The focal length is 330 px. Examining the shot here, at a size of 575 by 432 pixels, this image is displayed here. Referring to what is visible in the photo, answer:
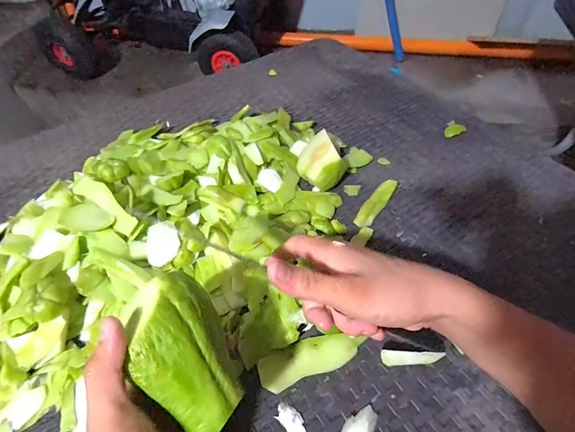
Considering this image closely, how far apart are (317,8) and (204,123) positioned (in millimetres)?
1286

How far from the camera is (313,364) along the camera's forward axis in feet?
1.060

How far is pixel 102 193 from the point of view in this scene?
0.381m

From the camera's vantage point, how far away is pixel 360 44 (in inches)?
55.01

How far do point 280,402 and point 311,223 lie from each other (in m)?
0.211

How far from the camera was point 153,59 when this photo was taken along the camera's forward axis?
4.904 feet

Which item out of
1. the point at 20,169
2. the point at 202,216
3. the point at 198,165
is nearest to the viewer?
the point at 202,216

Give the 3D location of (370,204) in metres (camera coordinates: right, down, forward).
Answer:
(0.114, -0.015, 0.448)

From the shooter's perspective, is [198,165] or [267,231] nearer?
[267,231]

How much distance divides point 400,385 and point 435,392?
0.032m

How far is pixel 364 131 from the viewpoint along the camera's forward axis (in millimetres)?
552

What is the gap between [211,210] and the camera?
0.423 meters

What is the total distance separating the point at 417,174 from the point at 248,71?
0.402 m

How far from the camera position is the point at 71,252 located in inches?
14.19

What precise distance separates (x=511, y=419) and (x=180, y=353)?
0.974 feet

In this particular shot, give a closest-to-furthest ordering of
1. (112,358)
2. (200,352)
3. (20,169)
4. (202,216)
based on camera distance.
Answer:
1. (112,358)
2. (200,352)
3. (202,216)
4. (20,169)

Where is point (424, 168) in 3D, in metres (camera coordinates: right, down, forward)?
(0.207, -0.072, 0.496)

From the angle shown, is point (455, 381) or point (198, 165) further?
point (198, 165)

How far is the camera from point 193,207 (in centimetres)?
42.0

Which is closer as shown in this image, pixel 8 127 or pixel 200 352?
pixel 200 352

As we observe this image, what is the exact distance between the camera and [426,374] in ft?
1.044

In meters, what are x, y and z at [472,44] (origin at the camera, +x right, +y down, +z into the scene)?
(0.799, -0.738, 1.415)

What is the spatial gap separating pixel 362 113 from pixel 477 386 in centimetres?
43.8
